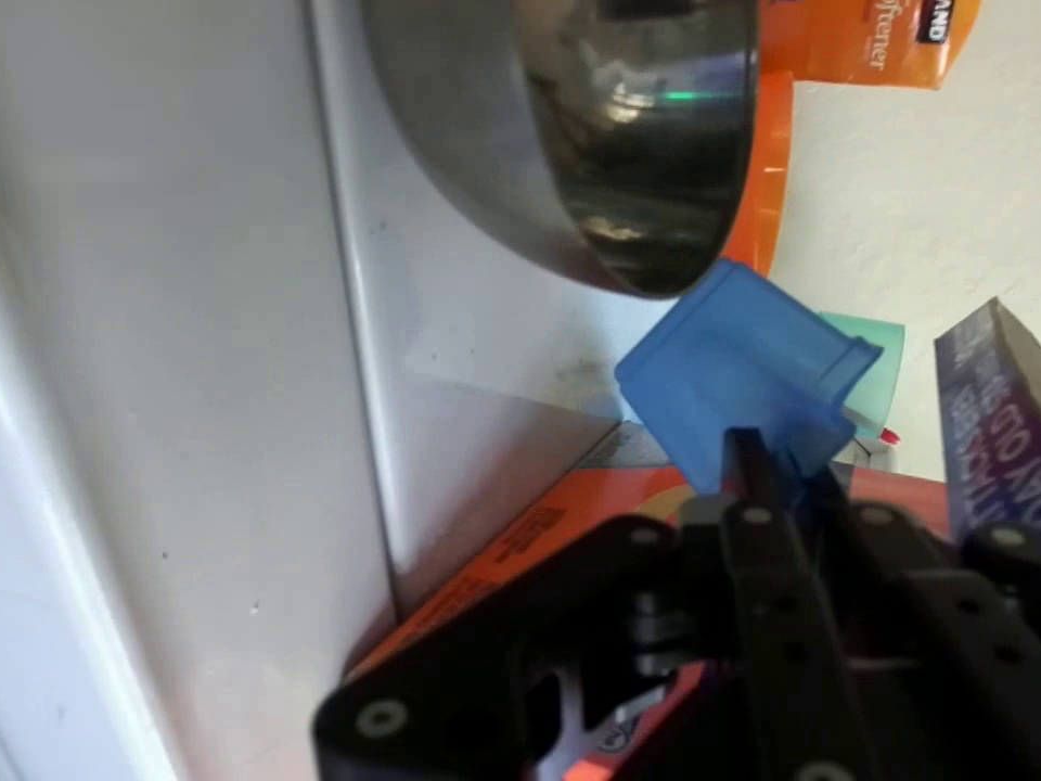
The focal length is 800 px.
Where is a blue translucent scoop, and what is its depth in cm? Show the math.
Location: (733, 375)
Edges: (673, 462), (819, 316)
Apparent size = sqrt((819 - 673)**2 + (462 - 316)**2) = 206 px
True size ~ 4.8 cm
Distance from the camera = focal length * true size / apparent size = 800 * 4.8 / 206 = 18.6 cm
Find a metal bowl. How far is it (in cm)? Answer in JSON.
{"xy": [640, 142], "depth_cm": 19.9}
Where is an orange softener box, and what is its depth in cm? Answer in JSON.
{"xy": [864, 41], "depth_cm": 43.4}
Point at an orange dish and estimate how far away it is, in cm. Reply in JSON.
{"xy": [773, 186], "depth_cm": 46.2}
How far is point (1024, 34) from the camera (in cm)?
64.2
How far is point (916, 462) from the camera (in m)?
0.869
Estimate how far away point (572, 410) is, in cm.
35.0
